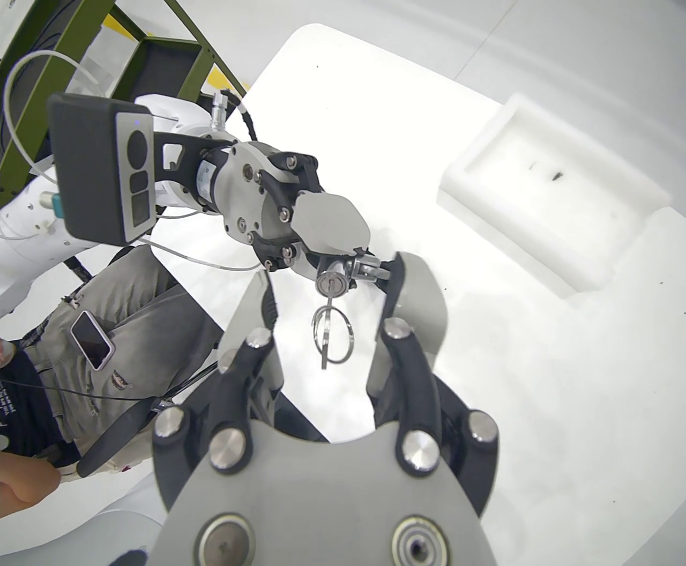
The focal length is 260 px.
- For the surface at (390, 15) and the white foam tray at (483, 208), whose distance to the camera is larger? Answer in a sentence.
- The surface at (390, 15) is more distant.
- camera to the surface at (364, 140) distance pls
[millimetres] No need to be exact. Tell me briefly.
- 447 millimeters or so.
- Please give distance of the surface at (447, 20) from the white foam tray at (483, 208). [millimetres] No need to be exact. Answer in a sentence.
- I get 1330 millimeters.
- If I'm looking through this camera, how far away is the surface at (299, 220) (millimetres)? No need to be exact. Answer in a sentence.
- It's 148 millimeters away.
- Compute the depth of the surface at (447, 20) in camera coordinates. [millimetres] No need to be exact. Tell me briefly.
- 1072 millimeters from the camera.
